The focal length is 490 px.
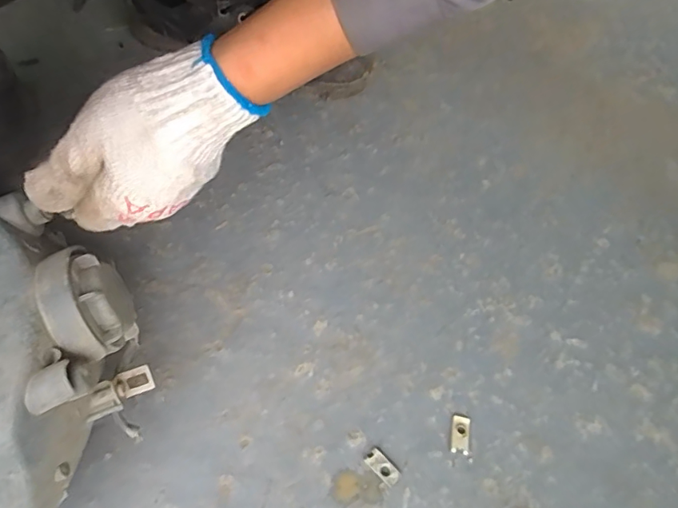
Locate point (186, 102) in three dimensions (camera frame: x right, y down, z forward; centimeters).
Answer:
(-7.9, -7.9, 25.0)

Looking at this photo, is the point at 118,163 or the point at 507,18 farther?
the point at 507,18

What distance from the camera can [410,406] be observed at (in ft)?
1.11

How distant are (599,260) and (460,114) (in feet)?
0.63

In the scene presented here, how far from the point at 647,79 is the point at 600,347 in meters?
0.33

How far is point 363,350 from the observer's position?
0.36 meters

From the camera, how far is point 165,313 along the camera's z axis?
14.21 inches

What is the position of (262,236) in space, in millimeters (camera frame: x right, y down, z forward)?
(-64, -15, 402)

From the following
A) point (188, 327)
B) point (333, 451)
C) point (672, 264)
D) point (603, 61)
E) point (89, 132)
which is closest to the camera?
point (89, 132)

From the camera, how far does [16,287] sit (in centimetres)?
24.3

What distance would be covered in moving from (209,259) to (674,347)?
365 mm

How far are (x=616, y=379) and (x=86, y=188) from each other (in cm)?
37.9

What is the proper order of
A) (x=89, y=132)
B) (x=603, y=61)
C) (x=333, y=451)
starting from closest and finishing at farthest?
(x=89, y=132)
(x=333, y=451)
(x=603, y=61)

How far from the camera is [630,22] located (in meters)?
0.60

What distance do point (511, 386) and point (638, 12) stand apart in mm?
530

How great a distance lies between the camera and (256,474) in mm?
312

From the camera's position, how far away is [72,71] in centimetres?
49.9

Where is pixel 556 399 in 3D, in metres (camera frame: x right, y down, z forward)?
(0.154, 0.104, 0.352)

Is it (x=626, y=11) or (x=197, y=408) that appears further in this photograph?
(x=626, y=11)

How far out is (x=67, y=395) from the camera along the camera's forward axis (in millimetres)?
227

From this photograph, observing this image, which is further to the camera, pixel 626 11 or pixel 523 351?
pixel 626 11

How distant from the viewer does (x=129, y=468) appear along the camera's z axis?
0.31 meters

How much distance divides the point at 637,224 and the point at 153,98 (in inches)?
15.97
